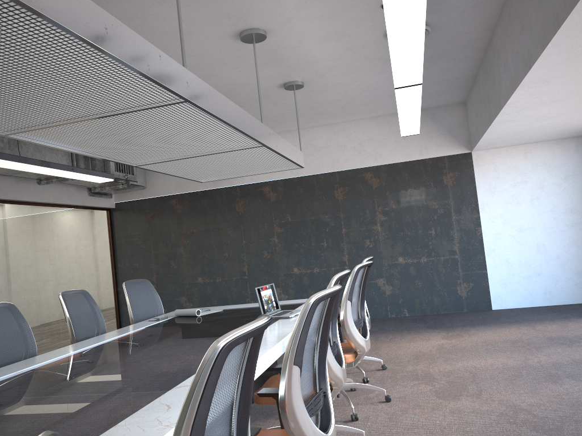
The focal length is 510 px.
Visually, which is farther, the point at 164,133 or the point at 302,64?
the point at 302,64

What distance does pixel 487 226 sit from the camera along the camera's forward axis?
26.5 ft

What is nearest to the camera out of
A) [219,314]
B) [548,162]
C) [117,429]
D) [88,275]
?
[117,429]

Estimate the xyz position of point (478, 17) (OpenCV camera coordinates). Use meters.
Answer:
(1.81, -1.94, 4.91)

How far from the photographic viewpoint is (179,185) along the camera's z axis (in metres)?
9.36

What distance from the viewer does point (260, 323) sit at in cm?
137

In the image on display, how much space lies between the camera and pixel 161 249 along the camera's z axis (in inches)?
370

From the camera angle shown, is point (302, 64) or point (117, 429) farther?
point (302, 64)

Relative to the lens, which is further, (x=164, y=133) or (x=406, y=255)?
(x=406, y=255)

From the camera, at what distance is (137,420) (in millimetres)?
1956

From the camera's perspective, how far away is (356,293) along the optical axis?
425cm

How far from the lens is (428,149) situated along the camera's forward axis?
8.32m

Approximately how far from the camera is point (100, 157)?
4.39 meters

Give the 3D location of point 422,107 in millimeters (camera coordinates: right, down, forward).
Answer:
(2139, -1792, 8211)

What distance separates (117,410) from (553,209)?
296 inches

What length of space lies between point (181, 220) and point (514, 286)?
5.79m

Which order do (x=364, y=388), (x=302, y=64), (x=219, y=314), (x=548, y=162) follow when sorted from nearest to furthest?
(x=364, y=388) < (x=219, y=314) < (x=302, y=64) < (x=548, y=162)

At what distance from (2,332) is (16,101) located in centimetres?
196

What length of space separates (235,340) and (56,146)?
319 cm

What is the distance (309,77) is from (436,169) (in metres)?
3.19

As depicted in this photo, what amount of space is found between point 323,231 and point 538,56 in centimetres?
529

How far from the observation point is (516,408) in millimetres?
3678

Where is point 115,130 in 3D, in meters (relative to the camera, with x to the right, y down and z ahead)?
(-1.26, -0.63, 3.63)
